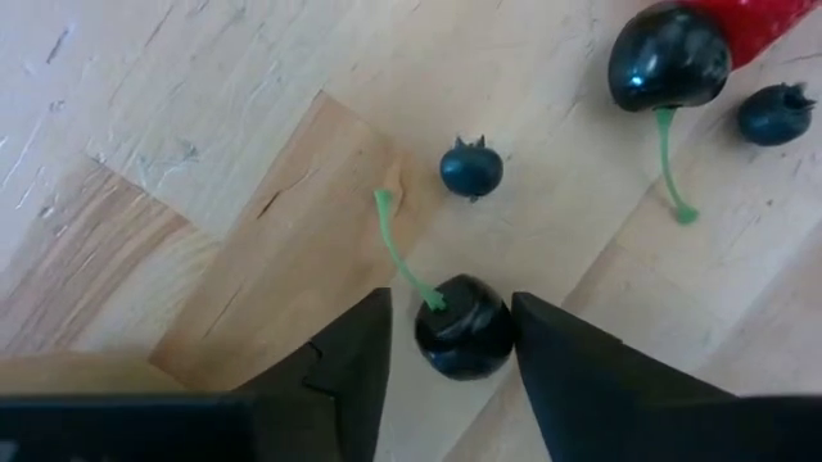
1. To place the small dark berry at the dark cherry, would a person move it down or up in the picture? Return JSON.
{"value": "down"}
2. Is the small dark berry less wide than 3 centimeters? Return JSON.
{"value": true}
